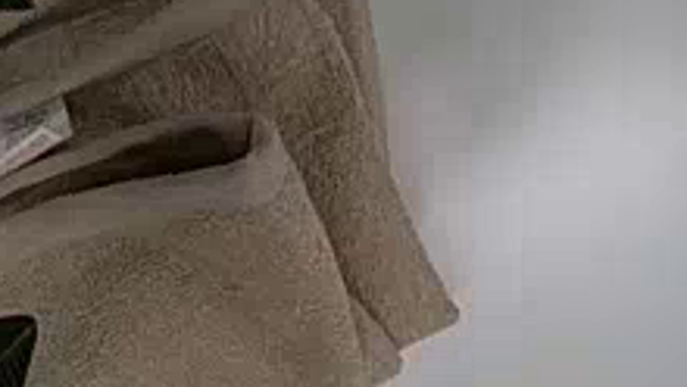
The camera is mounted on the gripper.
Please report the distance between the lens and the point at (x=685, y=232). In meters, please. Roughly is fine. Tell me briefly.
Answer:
0.37 metres or so.
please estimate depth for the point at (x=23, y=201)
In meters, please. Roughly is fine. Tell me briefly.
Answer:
Estimated at 0.21 metres.
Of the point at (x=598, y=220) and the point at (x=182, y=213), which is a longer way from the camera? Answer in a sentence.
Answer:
The point at (x=598, y=220) is the more distant one.
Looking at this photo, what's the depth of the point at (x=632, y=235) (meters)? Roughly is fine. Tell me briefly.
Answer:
Estimated at 0.35 metres.
